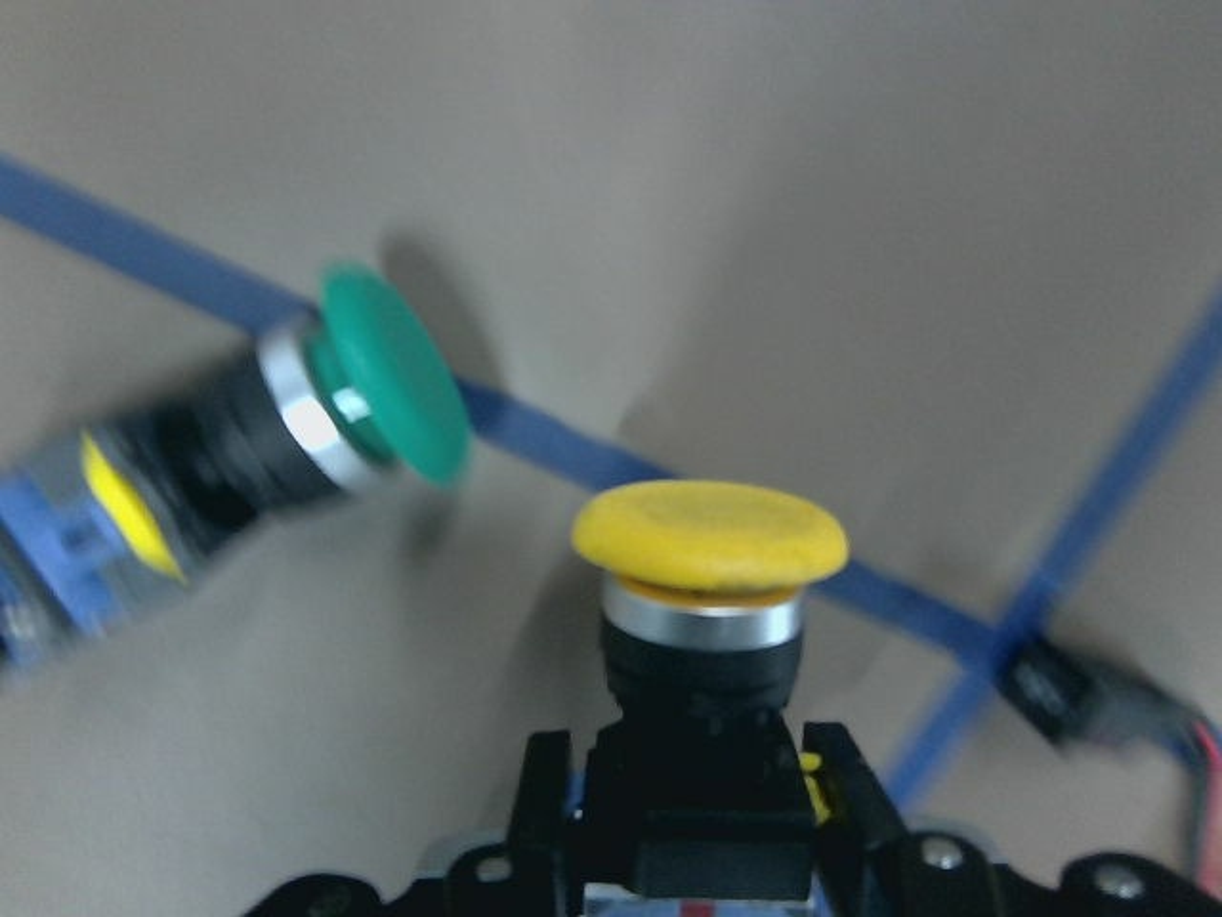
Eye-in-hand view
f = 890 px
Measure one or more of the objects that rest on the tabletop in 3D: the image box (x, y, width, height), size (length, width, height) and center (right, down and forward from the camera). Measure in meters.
- green push button switch: [306, 264, 164, 219]; [0.039, 0.019, 0.034]; [-0.039, -0.015, 0.159] m

